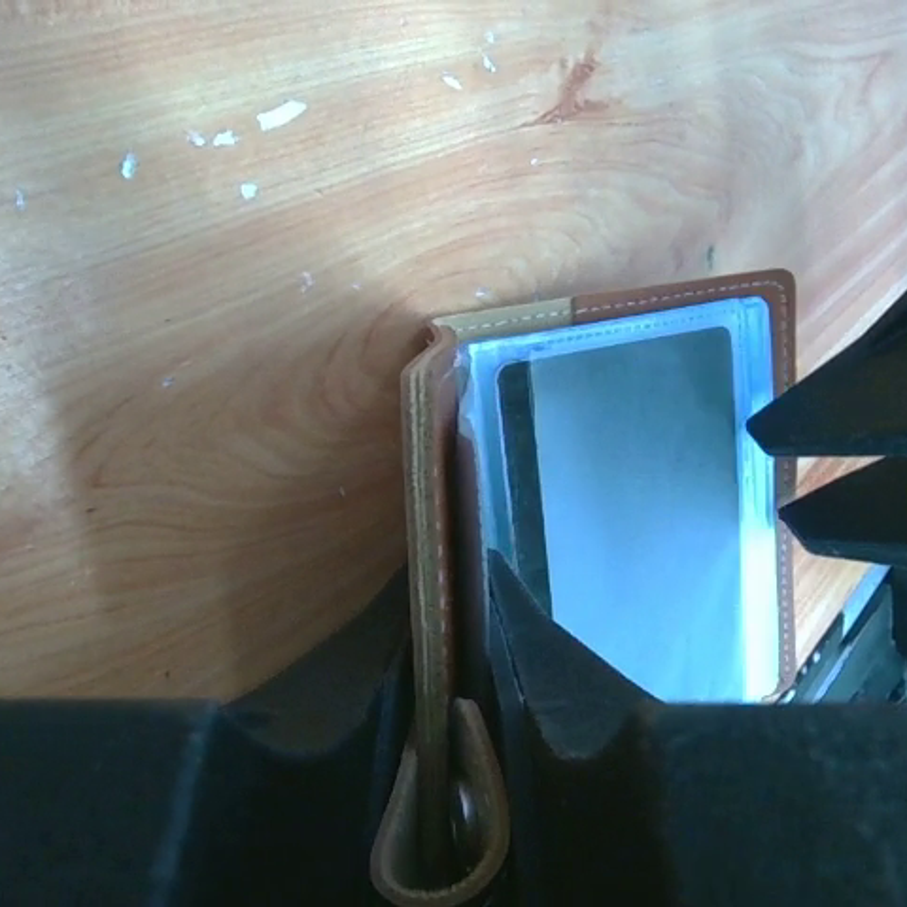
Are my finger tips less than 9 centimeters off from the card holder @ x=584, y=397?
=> Yes
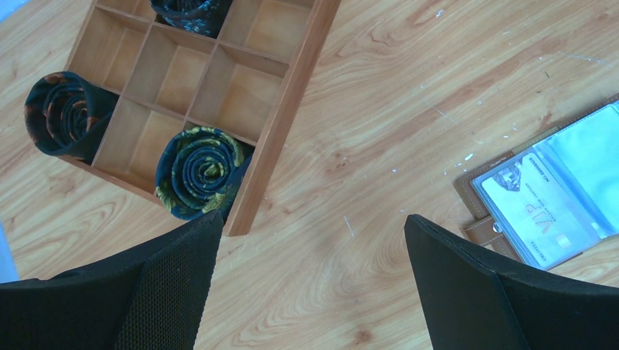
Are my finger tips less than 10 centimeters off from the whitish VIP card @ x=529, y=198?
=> No
